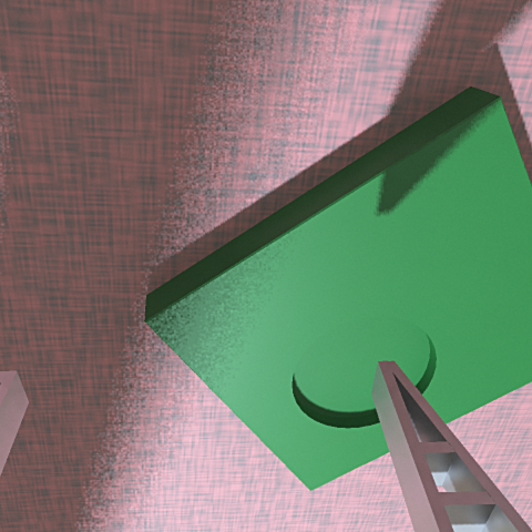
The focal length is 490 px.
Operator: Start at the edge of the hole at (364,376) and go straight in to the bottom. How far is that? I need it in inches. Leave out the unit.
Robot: 0.2
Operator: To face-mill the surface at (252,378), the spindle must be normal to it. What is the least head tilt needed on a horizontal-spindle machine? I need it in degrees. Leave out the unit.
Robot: 90
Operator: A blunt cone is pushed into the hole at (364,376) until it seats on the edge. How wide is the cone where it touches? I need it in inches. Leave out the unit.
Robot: 2.1
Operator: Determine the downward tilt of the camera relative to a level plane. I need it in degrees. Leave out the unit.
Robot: 59
